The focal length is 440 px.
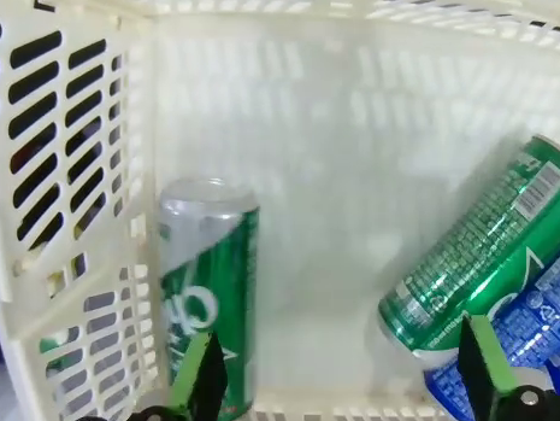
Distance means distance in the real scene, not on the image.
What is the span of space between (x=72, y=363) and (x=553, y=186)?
0.772 ft

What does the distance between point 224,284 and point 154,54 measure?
0.13 metres

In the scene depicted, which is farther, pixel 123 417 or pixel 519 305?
pixel 123 417

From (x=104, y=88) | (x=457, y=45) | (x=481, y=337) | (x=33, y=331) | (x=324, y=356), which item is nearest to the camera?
(x=481, y=337)

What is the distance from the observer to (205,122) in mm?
238

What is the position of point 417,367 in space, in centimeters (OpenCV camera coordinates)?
(8.9, 10.3, 26.5)

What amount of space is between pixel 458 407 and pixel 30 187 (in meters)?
0.23

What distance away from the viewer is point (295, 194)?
0.24m

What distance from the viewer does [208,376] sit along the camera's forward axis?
12.9cm

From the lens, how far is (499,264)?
0.19 meters

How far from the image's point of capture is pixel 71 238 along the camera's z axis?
0.559 ft

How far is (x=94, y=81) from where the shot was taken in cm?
17.6

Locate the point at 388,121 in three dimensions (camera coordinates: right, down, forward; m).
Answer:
(0.058, -0.049, 0.228)

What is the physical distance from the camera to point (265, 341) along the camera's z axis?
0.27 meters

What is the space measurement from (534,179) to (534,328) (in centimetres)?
7.5

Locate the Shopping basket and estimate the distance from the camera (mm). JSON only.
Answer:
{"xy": [74, 163], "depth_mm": 169}

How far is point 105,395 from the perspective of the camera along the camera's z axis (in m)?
0.20

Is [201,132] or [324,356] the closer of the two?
[201,132]
